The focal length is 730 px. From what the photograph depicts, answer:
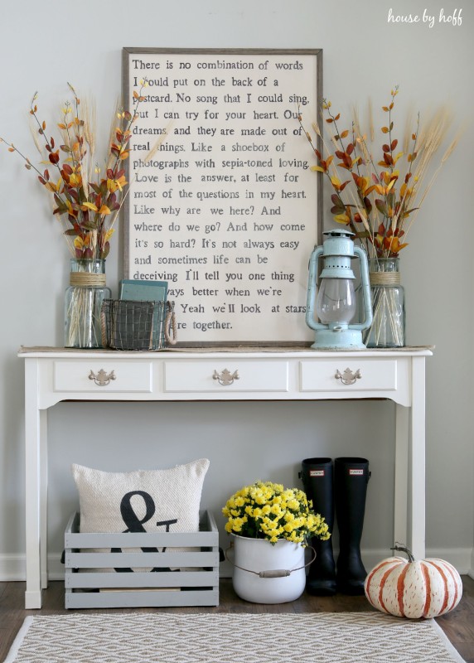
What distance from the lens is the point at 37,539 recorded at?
8.25ft

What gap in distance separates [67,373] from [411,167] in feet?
5.01

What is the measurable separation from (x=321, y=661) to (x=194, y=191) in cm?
171

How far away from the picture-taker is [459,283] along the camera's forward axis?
289 cm

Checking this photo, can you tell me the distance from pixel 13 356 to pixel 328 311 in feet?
3.99

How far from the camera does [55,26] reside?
280 centimetres

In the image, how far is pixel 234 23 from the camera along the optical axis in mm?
2832

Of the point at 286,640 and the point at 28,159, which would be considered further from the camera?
the point at 28,159

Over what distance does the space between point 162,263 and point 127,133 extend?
50 cm

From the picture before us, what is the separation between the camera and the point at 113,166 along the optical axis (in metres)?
2.79

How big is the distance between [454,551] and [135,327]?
1546mm

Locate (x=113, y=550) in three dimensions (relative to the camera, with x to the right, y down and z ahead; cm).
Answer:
(-43, 76, 254)

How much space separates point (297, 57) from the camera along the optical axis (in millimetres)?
2830

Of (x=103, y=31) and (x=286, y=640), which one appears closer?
(x=286, y=640)

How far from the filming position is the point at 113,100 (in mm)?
2812

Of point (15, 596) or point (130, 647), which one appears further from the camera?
point (15, 596)

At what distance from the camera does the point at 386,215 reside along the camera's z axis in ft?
9.08

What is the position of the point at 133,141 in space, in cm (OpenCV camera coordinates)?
(-40, -73, 281)

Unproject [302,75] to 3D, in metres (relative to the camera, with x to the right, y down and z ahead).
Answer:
(0.25, -0.99, 2.83)

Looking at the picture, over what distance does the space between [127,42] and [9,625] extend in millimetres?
2134

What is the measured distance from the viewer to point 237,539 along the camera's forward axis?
2.58 meters
